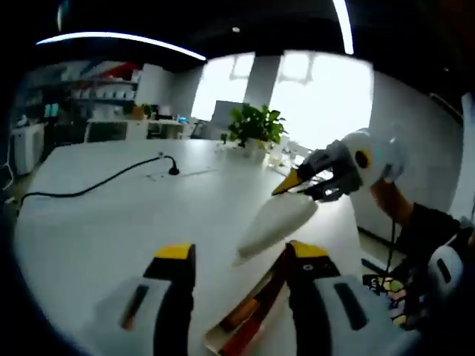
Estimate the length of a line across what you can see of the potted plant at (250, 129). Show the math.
Actual span ~ 35.8 cm
Edge pixels: (228, 127), (281, 134)
Span in the image = sqrt((281 - 228)**2 + (134 - 127)**2) = 53 px
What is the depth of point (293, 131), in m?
2.41
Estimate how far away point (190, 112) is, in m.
3.79
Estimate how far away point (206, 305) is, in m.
0.13
